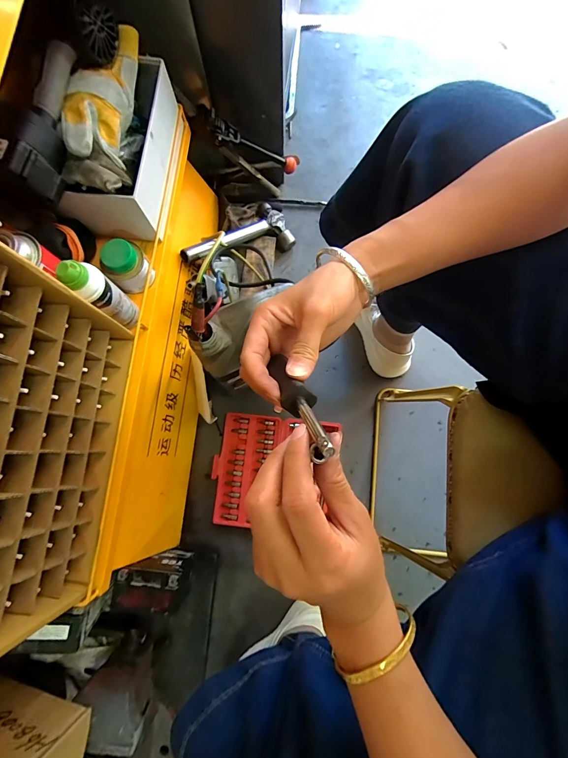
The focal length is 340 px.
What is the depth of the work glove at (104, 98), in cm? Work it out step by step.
Edges: (119, 25), (109, 192)
True size across the line of sight: about 23.5 cm
Size in the image = sqrt((119 - 109)^2 + (192 - 25)^2) = 167 px
Depth = focal length * true size / size in the image = 340 * 23.5 / 167 = 47.8 cm
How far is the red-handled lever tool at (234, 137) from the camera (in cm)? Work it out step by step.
Edges: (197, 109), (298, 166)
True size across the line of sight: about 24.1 cm
Size in the image = sqrt((298 - 197)^2 + (166 - 109)^2) = 116 px
Depth = focal length * true size / size in the image = 340 * 24.1 / 116 = 70.6 cm
